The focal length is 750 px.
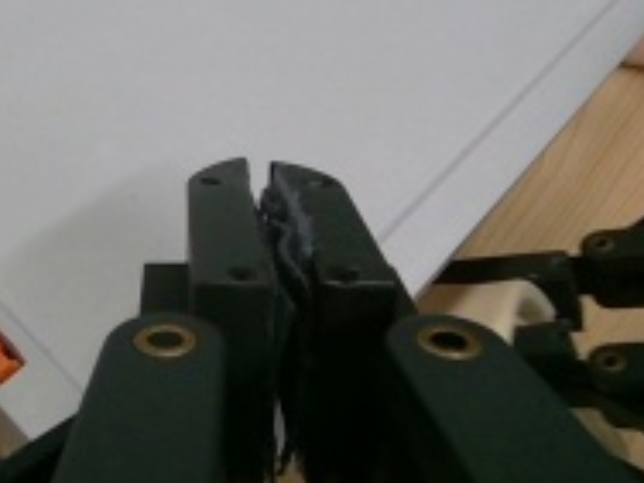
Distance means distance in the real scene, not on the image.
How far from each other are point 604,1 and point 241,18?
0.087 m

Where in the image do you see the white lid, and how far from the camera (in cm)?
[145,11], 13.4 cm

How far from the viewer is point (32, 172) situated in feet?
0.357

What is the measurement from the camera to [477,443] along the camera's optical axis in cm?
6.2

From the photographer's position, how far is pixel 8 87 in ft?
0.379

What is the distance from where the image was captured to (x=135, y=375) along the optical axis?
66 millimetres

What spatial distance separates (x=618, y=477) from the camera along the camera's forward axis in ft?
0.197

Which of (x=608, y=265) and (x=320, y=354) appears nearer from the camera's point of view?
(x=320, y=354)

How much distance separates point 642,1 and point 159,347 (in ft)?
0.511

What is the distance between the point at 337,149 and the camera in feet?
0.429

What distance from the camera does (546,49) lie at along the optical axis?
0.534ft

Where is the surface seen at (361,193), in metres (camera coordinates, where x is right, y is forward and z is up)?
(0.006, 0.126, 0.008)

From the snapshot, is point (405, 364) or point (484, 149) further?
point (484, 149)

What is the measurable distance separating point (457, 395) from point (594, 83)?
0.111 m

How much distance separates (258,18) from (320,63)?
0.015 m

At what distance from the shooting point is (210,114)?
12.6 cm

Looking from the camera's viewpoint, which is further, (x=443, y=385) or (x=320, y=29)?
(x=320, y=29)

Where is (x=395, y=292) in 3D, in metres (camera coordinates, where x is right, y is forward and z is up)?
(0.007, 0.080, -0.005)
